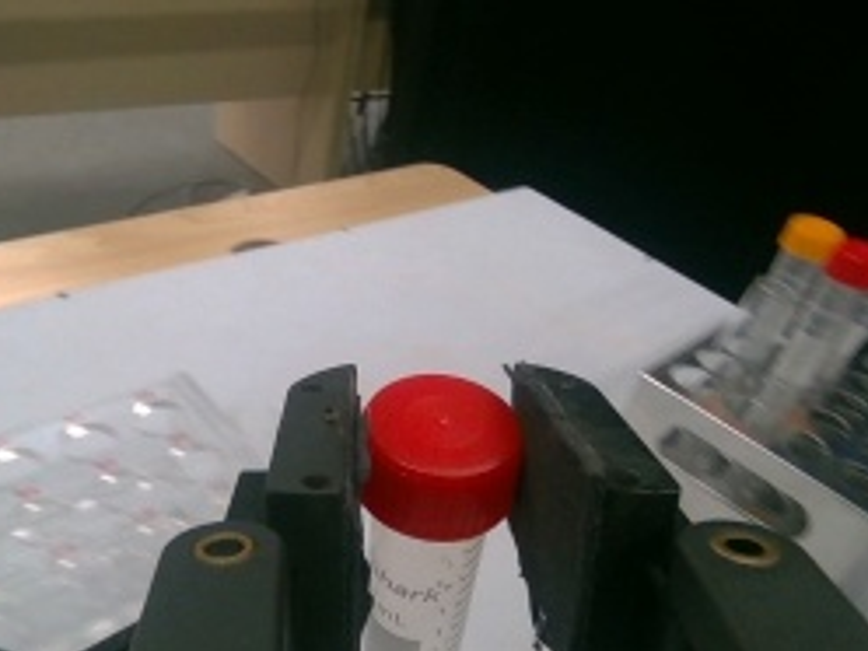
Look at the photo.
Input: need width of the red cap at [442, 425]
Tell me briefly.
Output: 1.9 centimetres wide.
Input: From the camera, how far is the red cap at [442, 425]? Tell me briefly.
Output: That's 10.2 centimetres.
